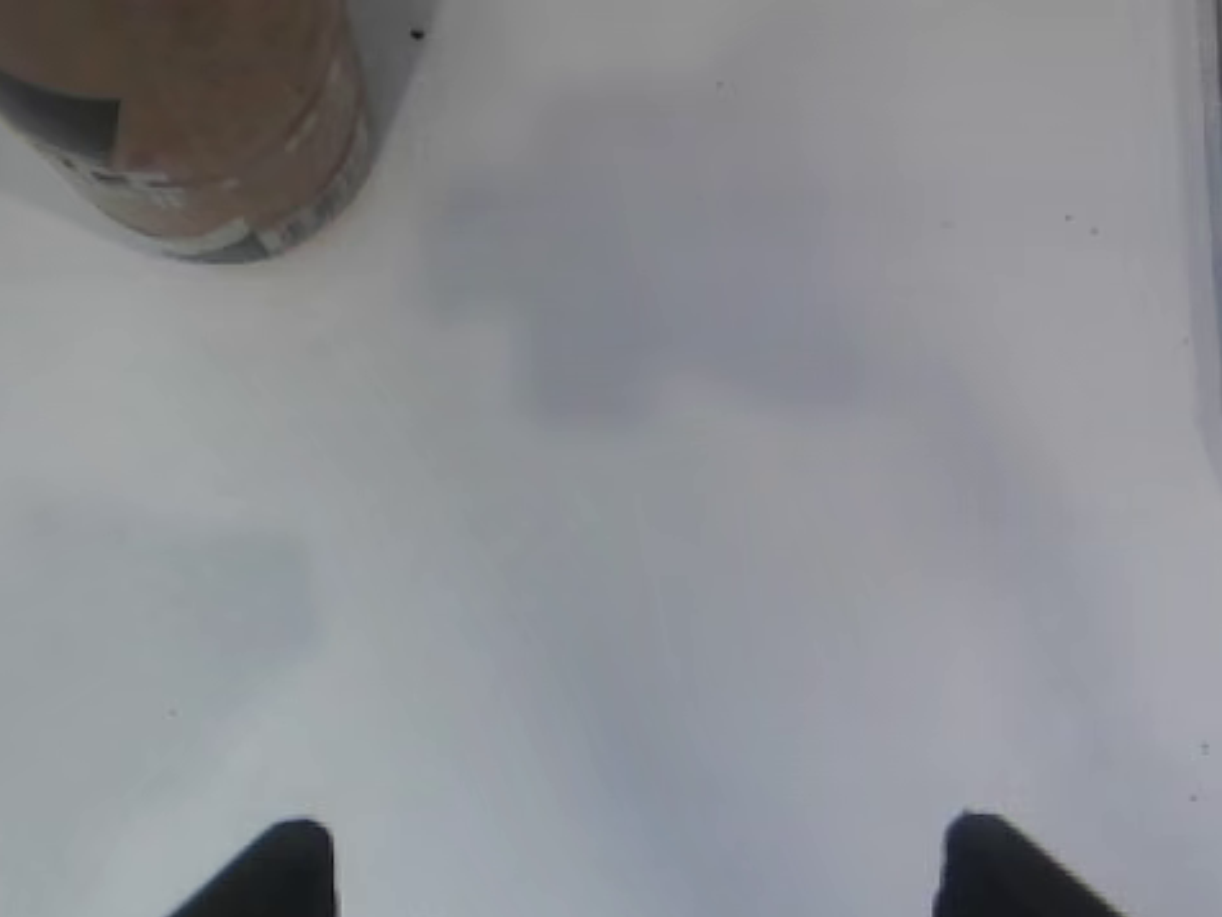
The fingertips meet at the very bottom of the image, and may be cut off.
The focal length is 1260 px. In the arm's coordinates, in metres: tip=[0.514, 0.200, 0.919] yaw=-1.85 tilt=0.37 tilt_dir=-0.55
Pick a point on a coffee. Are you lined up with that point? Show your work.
Coffee: pixel (180, 116)
Where the gripper would land: (555, 720)
Offset right in the image ≈ -0.058 m
Offset up in the image ≈ 0.096 m
Image right, in the arm's axes = (cos(yaw), sin(yaw)) = (cos(-1.85), sin(-1.85)) = (-0.276, -0.961)
Image up, in the arm's axes = (-sin(yaw), cos(yaw)) = (0.961, -0.276)
Move = offset right · image right + offset up · image up = -0.058 · (-0.276, -0.961) + 0.096 · (0.961, -0.276) = (0.108, 0.029) m
New position = tip + move = (0.514, 0.200) + (0.108, 0.029) = (0.622, 0.229) m
Distance to move = √(0.108² + 0.029²) = 0.112 m
Lined up (within 0.02 m)? 0.112 ≥ 0.02, so no
